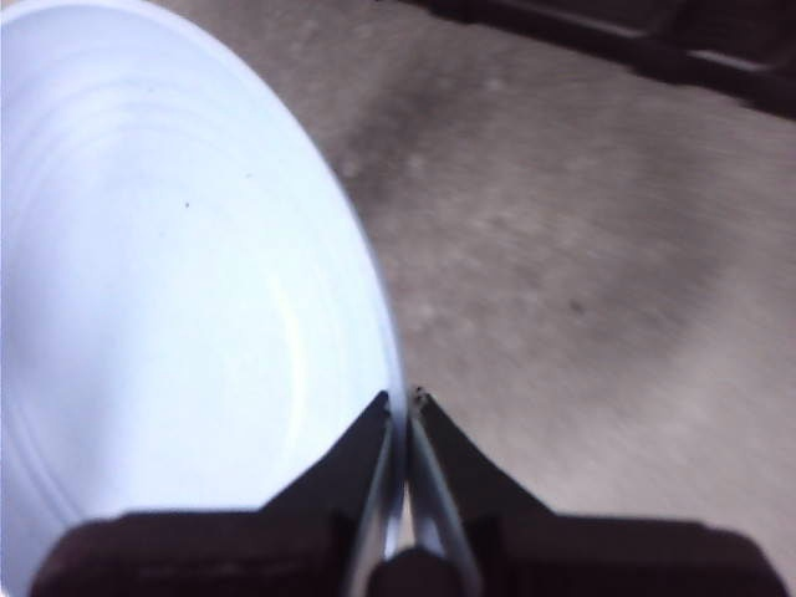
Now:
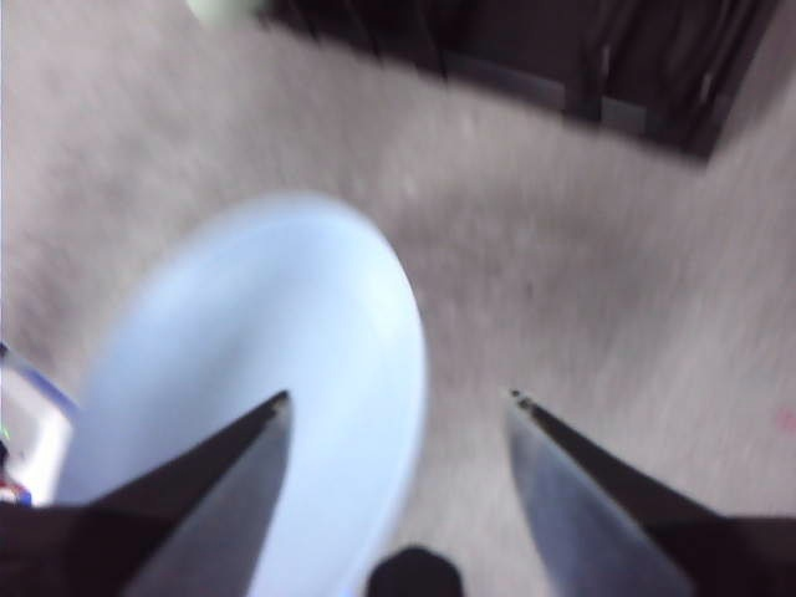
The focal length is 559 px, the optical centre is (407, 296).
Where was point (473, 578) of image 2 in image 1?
out of view
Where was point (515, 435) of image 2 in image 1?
on the gripper
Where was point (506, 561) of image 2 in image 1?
out of view
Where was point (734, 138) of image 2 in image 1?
out of view
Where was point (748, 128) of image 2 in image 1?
out of view
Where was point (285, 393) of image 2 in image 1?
on the gripper
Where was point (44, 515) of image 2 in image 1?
on the gripper
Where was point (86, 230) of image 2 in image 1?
hidden
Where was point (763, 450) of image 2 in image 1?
out of view
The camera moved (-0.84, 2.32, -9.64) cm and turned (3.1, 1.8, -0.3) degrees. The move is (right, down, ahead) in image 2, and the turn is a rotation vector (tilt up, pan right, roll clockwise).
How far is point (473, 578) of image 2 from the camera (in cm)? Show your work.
Match in image 1: out of view, so can't triangulate
Depth ~ 36.9 cm
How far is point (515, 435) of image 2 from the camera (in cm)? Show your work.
Match in image 1: it moves with the camera, so can't triangulate
Depth ~ 12.3 cm
